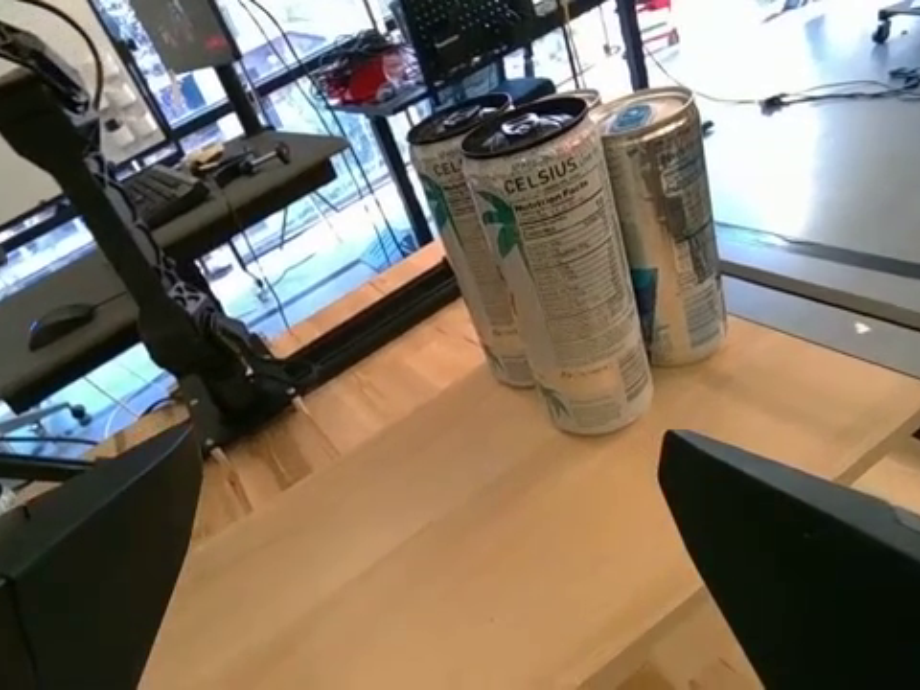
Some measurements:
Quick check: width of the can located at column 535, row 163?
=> 51 mm
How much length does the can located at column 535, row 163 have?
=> 159 mm
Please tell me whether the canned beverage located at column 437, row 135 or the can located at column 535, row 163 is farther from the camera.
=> the canned beverage
